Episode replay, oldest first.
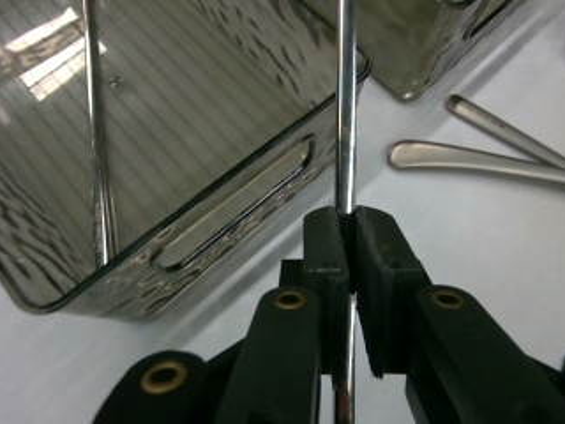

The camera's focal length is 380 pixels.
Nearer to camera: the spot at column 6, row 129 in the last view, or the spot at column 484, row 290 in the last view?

the spot at column 484, row 290 in the last view

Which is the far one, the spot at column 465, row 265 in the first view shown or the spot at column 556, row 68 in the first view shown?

the spot at column 556, row 68 in the first view shown

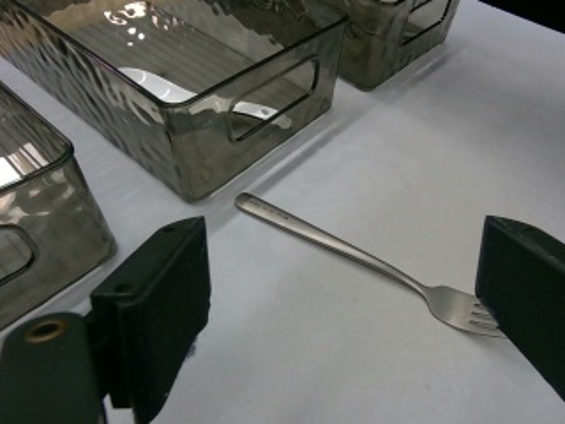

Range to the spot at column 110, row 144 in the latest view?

28.2 centimetres

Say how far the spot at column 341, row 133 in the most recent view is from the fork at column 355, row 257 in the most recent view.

11.6 centimetres

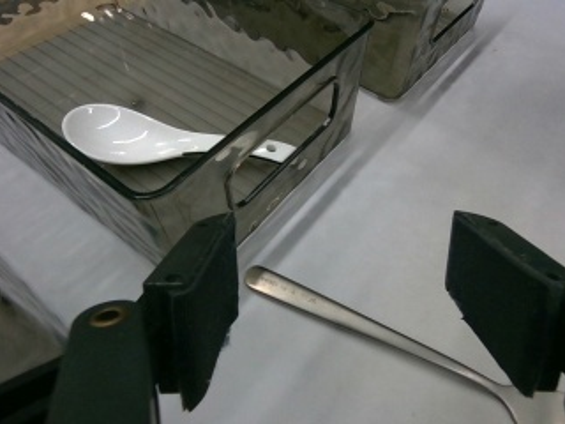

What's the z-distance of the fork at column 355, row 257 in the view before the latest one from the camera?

22.6 centimetres

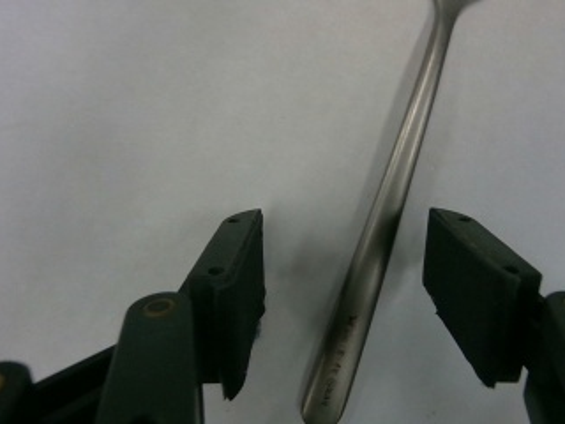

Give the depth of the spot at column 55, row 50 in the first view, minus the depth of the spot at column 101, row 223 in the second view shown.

4.8 centimetres

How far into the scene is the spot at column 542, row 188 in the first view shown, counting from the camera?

21.5 centimetres

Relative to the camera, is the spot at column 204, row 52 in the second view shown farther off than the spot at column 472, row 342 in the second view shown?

yes

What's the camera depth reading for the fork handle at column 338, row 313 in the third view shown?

18.2 centimetres

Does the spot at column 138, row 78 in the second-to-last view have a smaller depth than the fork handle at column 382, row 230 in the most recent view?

no

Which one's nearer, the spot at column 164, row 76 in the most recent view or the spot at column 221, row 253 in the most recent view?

the spot at column 221, row 253 in the most recent view

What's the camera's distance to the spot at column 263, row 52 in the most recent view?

11.1 centimetres

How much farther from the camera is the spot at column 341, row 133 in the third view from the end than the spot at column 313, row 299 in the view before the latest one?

11.3 centimetres

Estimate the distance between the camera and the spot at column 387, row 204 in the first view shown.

21.5 centimetres

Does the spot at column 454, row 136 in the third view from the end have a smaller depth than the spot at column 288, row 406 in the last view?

no

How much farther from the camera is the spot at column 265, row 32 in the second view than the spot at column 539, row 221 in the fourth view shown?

21.2 centimetres

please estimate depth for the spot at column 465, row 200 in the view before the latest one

22.2 centimetres

